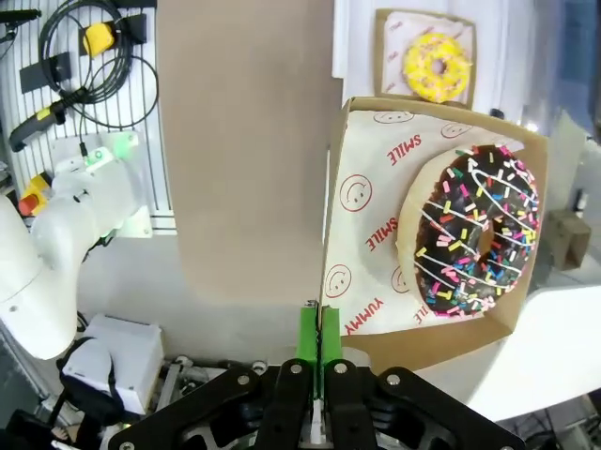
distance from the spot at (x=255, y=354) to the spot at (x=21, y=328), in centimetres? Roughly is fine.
Around 180 cm.
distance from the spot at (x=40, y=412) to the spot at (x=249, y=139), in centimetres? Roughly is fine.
Around 365 cm.
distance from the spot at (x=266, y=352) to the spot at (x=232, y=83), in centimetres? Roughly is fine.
Around 185 cm.
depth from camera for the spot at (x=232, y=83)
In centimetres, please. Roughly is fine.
Around 43 cm.
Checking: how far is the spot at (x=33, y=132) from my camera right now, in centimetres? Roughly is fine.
Around 54 cm.
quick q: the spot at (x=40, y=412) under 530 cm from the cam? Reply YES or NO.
YES.
